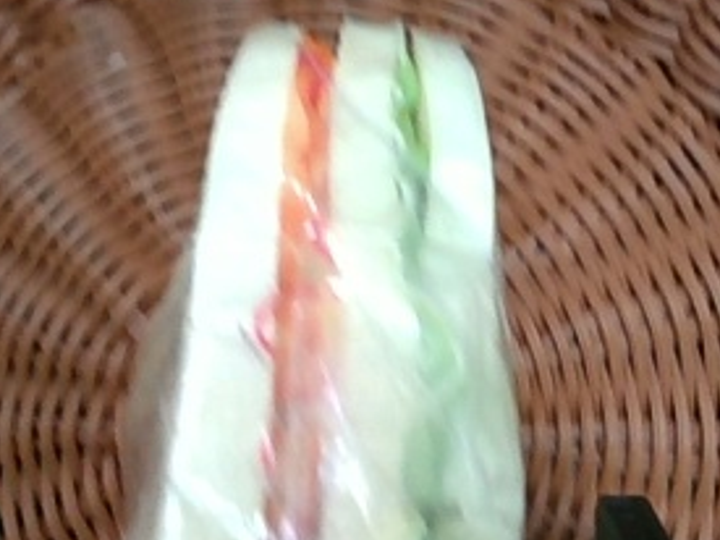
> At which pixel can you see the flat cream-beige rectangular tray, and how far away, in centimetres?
not in frame
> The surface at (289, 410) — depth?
14 cm
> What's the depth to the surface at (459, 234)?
17 cm
